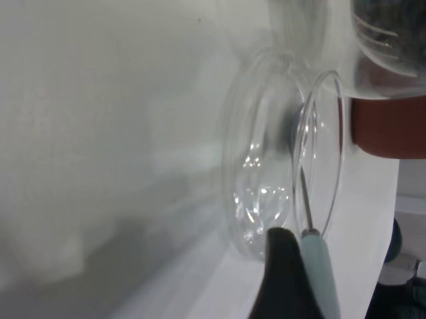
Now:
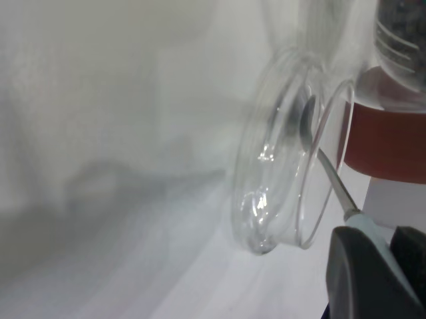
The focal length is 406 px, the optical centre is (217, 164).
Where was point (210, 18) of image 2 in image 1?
[174, 55]
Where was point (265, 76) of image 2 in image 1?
[247, 91]
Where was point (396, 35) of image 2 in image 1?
[373, 26]
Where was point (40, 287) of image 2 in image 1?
out of view
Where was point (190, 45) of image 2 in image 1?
[158, 84]
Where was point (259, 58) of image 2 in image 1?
[238, 76]
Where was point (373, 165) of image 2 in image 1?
[389, 148]
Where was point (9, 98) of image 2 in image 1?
out of view
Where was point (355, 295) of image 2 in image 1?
on the gripper
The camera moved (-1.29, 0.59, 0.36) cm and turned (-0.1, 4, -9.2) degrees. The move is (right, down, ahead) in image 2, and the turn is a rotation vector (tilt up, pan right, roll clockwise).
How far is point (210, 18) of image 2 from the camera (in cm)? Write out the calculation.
In image 1: (174, 55)
Lens distortion: small
With the camera's turn undone = (174, 55) rotated by (0.1, -4, 9.2) degrees = (163, 46)
Disparity in x = 163 - 210 = -47 px
Pixels from centre = 163 - 217 = -54 px
Depth = (focal length × move right - pixels from centre × move ahead) / disparity = (406 × (-1.29) - (-54) × 0.36) / (-47) = (-523.74 - (-19.44)) / (-47) = -504.3 / (-47) = 10.7 cm
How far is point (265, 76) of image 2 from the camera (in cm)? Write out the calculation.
In image 1: (247, 91)
Lens distortion: small
With the camera's turn undone = (247, 91) rotated by (0.1, -4, 9.2) degrees = (230, 94)
Disparity in x = 230 - 265 = -35 px
Pixels from centre = 230 - 217 = 13 px
Depth = (focal length × move right - pixels from centre × move ahead) / disparity = (406 × (-1.29) - 13 × 0.36) / (-35) = (-523.74 - 4.68) / (-35) = -528.42 / (-35) = 15.1 cm
